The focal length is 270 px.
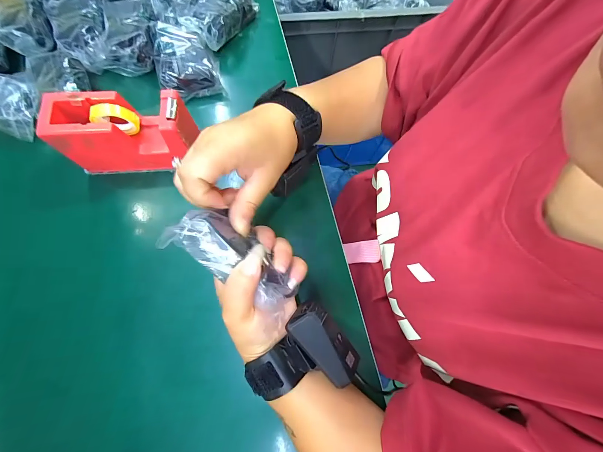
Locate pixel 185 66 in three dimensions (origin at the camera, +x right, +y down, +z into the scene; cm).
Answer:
(-14.0, -19.3, 32.6)

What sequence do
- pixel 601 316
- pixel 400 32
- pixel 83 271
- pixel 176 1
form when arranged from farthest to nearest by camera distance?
pixel 400 32 > pixel 83 271 > pixel 176 1 > pixel 601 316

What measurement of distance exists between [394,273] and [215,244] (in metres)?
0.152

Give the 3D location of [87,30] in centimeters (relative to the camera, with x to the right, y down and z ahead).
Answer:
(-26.1, -23.9, 32.9)

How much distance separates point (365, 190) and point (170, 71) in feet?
1.031

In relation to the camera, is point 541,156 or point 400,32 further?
point 400,32

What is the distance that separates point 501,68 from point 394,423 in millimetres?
259

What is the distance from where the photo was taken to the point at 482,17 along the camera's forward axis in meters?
0.187

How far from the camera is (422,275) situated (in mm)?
208

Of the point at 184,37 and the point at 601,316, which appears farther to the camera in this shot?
the point at 184,37

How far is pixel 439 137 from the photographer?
21.2 centimetres

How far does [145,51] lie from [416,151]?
343 millimetres

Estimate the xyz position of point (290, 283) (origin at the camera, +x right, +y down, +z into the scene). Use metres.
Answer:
(-0.009, 0.047, 0.221)

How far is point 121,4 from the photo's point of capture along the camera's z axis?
1.165ft

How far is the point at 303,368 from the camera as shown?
225mm

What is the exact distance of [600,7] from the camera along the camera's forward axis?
138 millimetres

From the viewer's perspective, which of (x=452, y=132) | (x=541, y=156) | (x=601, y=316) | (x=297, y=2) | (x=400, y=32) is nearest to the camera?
(x=601, y=316)

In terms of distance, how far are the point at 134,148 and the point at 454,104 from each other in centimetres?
30.3

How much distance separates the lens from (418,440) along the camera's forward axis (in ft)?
0.637

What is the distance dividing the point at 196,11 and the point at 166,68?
0.308ft

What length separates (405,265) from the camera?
22.5 centimetres

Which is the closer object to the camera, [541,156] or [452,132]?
[541,156]

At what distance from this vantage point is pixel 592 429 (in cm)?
11.5
